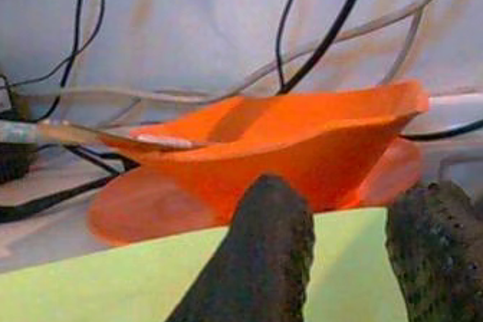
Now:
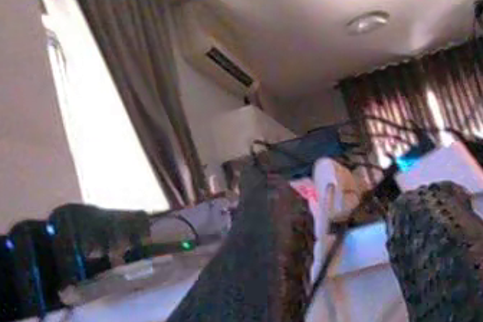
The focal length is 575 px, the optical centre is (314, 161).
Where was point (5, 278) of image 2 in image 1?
out of view
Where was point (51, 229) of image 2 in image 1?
out of view
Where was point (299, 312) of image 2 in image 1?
on the gripper
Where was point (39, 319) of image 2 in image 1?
out of view
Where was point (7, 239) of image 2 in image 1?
out of view
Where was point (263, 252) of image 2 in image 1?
on the gripper
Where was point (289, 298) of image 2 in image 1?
on the gripper
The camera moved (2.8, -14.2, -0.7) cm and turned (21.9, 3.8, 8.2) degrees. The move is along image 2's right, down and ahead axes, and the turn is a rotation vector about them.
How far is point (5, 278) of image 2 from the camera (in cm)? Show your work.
Same point in image 1: out of view, so can't triangulate
Depth by eye ≈ 66.5 cm
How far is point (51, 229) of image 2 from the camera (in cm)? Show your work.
Same point in image 1: out of view, so can't triangulate
Depth by eye ≈ 63.9 cm
